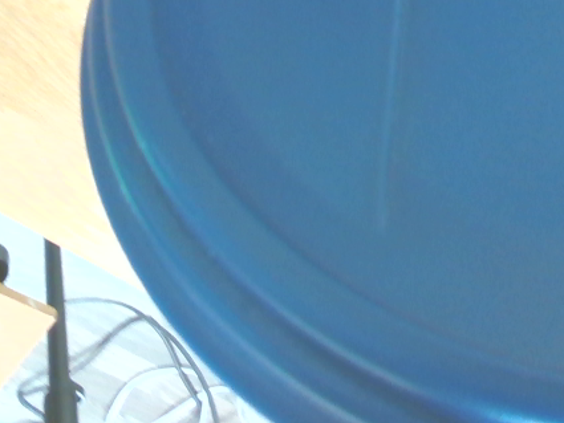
For this photo, is the spot at pixel column 45, row 195 or the spot at pixel column 100, row 402 closer to the camera?
A. the spot at pixel column 100, row 402
B. the spot at pixel column 45, row 195
B.

Pick the farther one: the spot at pixel column 0, row 316 or the spot at pixel column 35, row 407.
A. the spot at pixel column 35, row 407
B. the spot at pixel column 0, row 316
A.

Can you tell me which is farther away, the spot at pixel column 21, row 326 or the spot at pixel column 110, row 402?
A. the spot at pixel column 110, row 402
B. the spot at pixel column 21, row 326
A.

what is distance of the spot at pixel column 9, row 406 to the camera
A. 1.01 meters
B. 1.61 meters
C. 0.64 meters
B.

